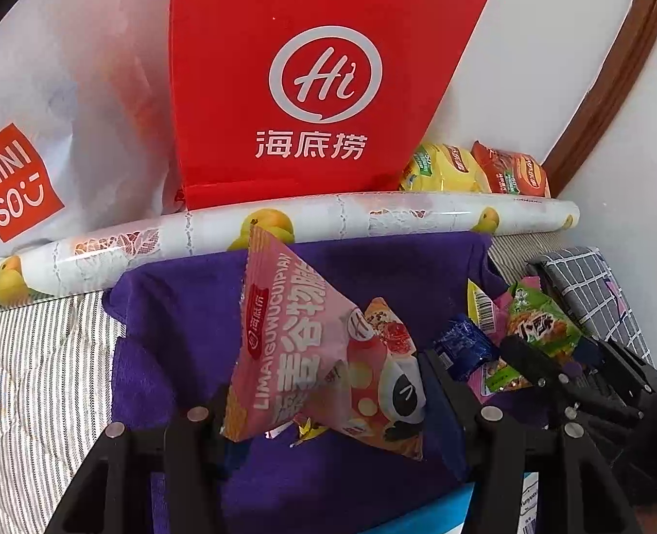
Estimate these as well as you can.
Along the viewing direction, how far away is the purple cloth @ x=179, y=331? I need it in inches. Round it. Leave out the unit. 8
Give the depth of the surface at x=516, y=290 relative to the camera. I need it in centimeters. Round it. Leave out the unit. 18
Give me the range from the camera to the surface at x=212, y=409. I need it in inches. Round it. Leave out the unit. 3
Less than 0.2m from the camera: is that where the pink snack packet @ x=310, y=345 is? yep
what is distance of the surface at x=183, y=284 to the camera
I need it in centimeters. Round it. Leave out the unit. 21
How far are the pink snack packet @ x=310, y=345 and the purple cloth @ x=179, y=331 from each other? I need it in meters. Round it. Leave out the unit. 0.16
